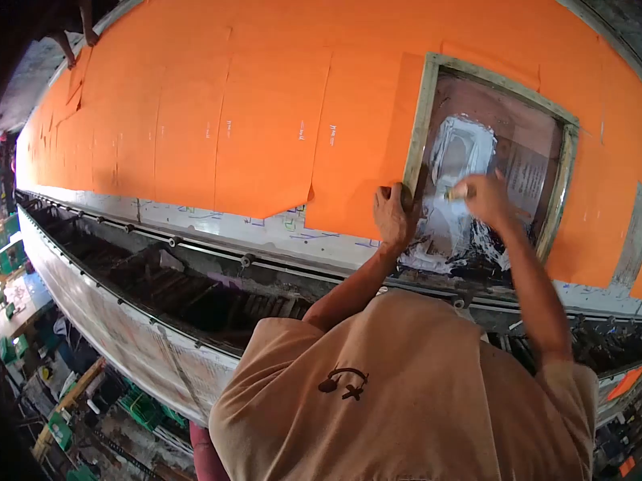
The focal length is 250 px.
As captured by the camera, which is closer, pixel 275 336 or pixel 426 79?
pixel 275 336

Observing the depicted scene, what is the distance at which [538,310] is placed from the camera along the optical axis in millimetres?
266

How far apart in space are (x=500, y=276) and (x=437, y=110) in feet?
1.552

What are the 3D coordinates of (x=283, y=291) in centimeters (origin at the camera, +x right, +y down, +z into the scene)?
(-26.1, 34.0, 164.3)

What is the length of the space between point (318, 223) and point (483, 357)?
1.590 ft

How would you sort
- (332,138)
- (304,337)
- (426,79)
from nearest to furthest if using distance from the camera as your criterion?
(304,337), (426,79), (332,138)

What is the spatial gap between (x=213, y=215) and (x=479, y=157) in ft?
2.444

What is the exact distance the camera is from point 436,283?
22.86 inches

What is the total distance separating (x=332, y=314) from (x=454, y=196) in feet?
1.103

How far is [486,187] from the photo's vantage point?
0.368 m

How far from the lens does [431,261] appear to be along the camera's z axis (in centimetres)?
58.9

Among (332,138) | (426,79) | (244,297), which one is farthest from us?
(244,297)

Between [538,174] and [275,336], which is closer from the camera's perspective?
[275,336]

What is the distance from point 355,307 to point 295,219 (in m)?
0.309

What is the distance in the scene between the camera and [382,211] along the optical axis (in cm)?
52.2

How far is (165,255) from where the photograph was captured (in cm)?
181.3

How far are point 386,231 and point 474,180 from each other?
0.707 feet

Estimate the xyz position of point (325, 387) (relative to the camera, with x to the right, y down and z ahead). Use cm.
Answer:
(0.1, 14.1, 20.7)

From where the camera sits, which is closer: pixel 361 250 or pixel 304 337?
pixel 304 337

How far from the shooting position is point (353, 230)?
62.2 cm

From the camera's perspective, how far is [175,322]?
2.964 feet

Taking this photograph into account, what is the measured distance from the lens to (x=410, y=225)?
0.509 m

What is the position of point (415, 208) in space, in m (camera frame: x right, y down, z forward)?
(0.207, -0.071, 0.513)
